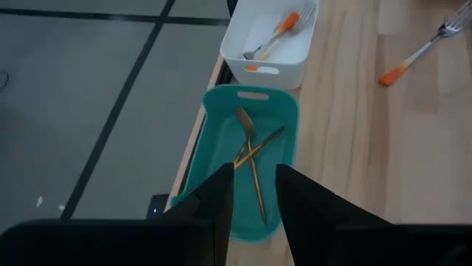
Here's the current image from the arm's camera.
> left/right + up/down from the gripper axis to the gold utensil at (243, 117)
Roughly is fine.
1 mm to the left, 53 mm down.
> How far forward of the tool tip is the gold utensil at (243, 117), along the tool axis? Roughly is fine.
293 mm.
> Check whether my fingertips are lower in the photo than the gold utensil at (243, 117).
Yes.
